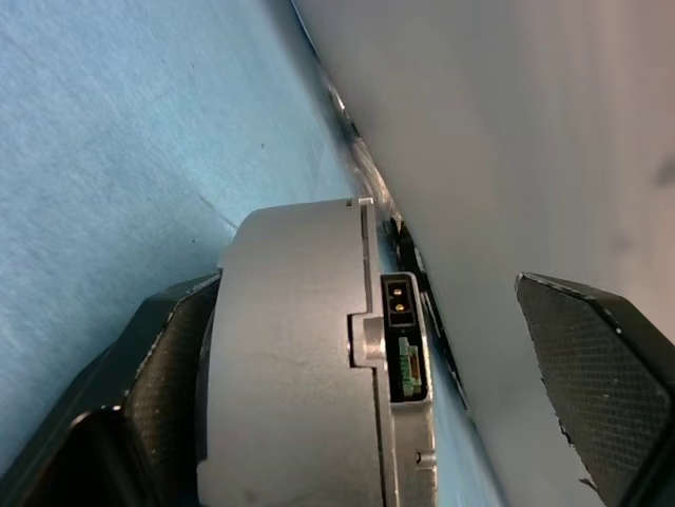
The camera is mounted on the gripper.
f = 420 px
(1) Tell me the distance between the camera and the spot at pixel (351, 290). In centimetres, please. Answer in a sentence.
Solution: The camera's distance to the spot at pixel (351, 290) comes out to 7.9 centimeters.
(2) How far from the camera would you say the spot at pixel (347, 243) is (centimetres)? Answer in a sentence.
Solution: The camera's distance to the spot at pixel (347, 243) comes out to 8.8 centimeters.
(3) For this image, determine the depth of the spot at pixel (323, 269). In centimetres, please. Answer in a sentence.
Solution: In camera coordinates, the spot at pixel (323, 269) has a depth of 8.3 centimeters.
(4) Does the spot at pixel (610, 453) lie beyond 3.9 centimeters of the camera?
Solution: yes
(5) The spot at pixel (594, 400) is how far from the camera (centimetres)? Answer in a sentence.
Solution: The distance between the lens and the spot at pixel (594, 400) is 7.6 centimeters.
